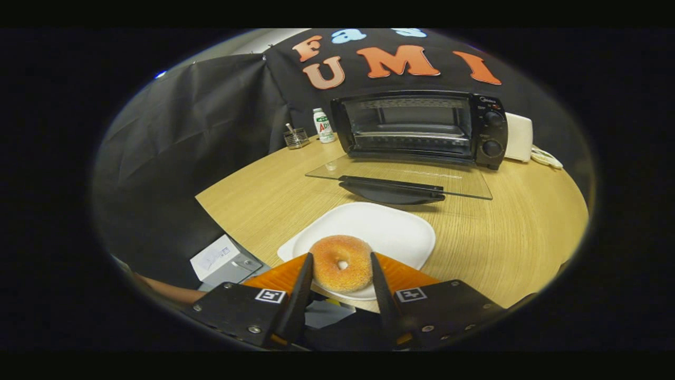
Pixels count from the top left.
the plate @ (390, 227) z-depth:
21 cm.
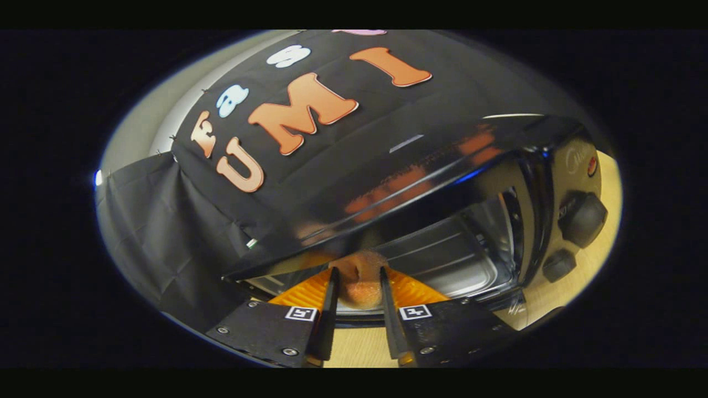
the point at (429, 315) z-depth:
6 cm.
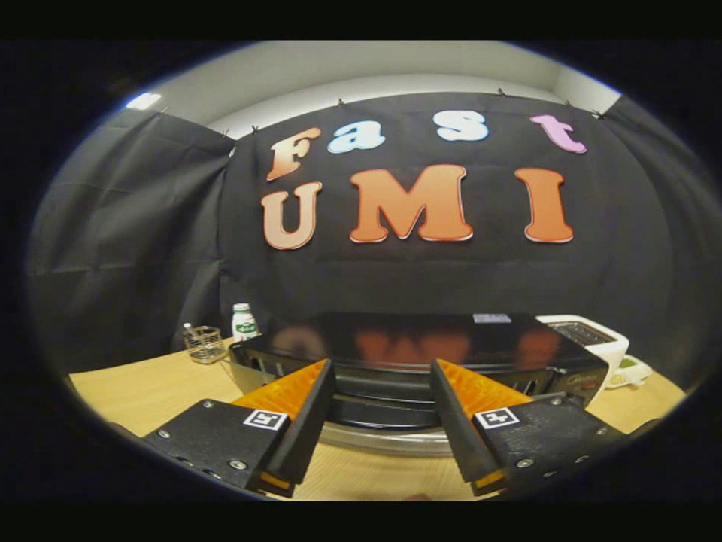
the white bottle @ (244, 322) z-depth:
63 cm.
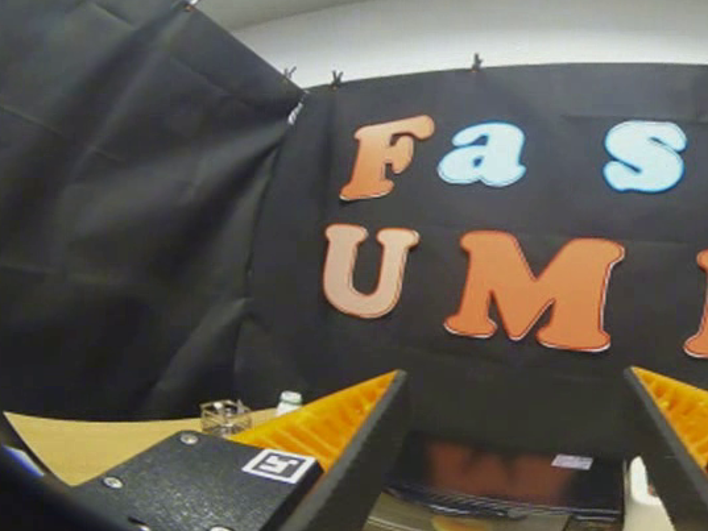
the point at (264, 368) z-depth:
129 cm.
